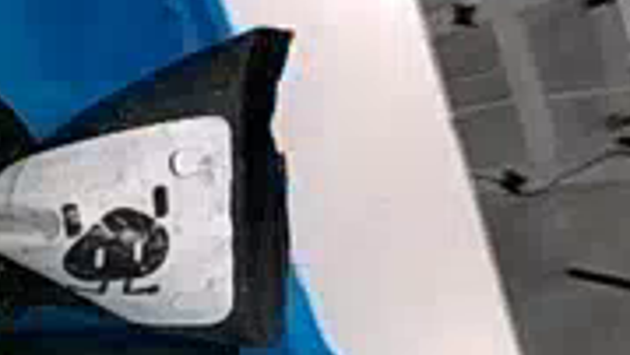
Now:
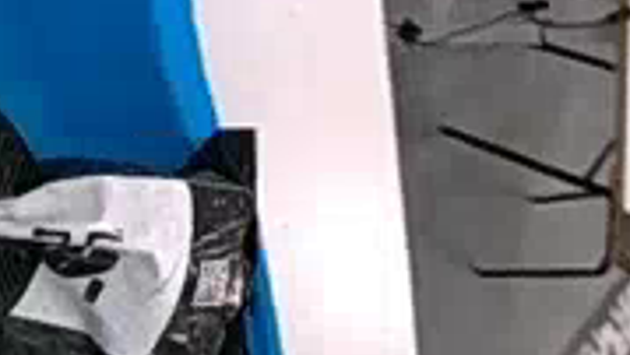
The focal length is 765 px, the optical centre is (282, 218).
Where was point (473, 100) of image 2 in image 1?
[595, 238]
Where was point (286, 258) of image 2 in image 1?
out of view
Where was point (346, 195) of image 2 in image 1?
out of view
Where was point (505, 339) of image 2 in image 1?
out of view
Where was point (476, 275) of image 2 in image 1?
out of view
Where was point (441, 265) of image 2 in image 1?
out of view
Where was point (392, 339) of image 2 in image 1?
out of view
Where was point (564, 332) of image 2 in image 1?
out of view
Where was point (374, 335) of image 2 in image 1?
out of view
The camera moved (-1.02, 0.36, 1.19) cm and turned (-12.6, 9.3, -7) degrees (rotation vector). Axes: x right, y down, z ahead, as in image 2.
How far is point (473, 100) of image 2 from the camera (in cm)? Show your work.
Same point in image 1: (595, 238)
Lens distortion: small
Without the rotation = (595, 238) rotated by (12.6, -9.3, 7) degrees = (466, 101)
Shift in x = 466 - 473 = -7 px, too small to triangulate
Depth by eye ≈ 207.7 cm
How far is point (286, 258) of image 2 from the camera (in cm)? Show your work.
Same point in image 1: out of view, so can't triangulate
Depth by eye ≈ 39.2 cm
